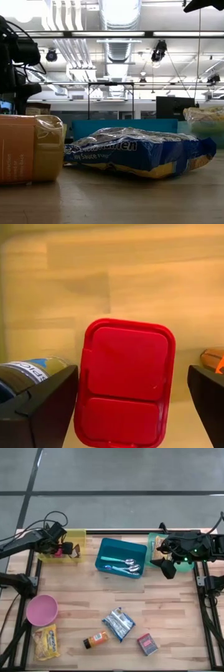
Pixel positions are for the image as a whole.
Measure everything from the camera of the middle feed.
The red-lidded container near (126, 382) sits 3.9 inches from the camera.
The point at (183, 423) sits 7.2 inches from the camera.
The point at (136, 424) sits 3.9 inches from the camera.
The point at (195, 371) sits 3.9 inches from the camera.
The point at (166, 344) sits 3.9 inches from the camera.
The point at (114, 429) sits 3.9 inches from the camera.
